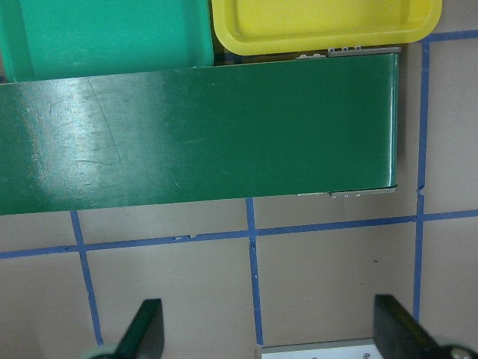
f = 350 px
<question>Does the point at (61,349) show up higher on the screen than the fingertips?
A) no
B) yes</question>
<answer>A) no</answer>
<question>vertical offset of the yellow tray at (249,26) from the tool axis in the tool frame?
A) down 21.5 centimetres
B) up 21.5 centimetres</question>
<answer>B) up 21.5 centimetres</answer>
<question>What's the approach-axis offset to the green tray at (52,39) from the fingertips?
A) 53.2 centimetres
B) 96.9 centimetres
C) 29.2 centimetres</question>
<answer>C) 29.2 centimetres</answer>
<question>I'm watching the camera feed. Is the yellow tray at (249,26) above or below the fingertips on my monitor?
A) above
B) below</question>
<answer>A) above</answer>
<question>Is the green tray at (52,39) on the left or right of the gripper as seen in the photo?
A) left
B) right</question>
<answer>A) left</answer>
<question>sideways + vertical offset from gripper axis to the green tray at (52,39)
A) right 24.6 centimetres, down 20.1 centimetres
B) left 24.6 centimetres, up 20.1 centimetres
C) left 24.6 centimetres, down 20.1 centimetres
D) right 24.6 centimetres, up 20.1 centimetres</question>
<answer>B) left 24.6 centimetres, up 20.1 centimetres</answer>
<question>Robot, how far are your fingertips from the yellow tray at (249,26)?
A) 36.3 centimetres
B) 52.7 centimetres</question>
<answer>A) 36.3 centimetres</answer>
